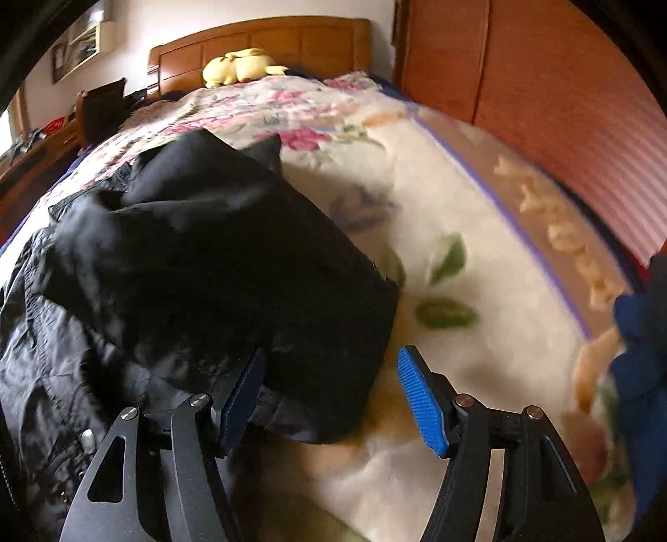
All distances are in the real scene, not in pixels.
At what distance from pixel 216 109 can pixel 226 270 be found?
930 millimetres

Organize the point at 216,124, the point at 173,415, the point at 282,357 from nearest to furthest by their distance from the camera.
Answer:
the point at 173,415, the point at 282,357, the point at 216,124

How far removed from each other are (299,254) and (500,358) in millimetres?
131

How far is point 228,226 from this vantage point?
0.11 m

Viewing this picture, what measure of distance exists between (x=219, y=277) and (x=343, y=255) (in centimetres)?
6.9

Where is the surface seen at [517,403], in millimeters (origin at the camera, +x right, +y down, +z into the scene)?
(104, 68, 106)

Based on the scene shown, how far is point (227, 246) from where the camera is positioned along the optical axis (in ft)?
0.35

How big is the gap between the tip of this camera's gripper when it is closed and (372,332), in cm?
2.3

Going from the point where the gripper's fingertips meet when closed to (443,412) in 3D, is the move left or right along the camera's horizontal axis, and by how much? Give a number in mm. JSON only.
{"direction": "right", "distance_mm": 32}

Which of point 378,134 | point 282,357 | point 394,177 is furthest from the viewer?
point 378,134

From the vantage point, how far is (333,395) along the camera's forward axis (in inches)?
4.49

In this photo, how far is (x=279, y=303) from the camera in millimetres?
115

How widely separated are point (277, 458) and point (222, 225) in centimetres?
11.7

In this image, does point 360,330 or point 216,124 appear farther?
point 216,124

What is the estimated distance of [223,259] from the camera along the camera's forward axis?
4.15 inches

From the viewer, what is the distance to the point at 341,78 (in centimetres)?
99.3

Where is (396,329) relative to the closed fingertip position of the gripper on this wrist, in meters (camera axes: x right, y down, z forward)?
(0.036, -0.008, 0.021)

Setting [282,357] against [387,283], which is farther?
[387,283]

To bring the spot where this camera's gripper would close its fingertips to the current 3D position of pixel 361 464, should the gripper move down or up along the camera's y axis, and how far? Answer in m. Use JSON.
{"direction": "down", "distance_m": 0.052}

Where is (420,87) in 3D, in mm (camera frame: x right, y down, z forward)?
(374, -843, 831)

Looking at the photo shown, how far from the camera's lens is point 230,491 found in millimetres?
90

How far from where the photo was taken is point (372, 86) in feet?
3.02

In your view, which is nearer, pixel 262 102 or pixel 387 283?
pixel 387 283

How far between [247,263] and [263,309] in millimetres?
22

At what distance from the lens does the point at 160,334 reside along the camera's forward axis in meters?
0.09

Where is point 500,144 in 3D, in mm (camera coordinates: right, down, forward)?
(242, -202, 279)

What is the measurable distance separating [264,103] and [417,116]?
1.898 feet
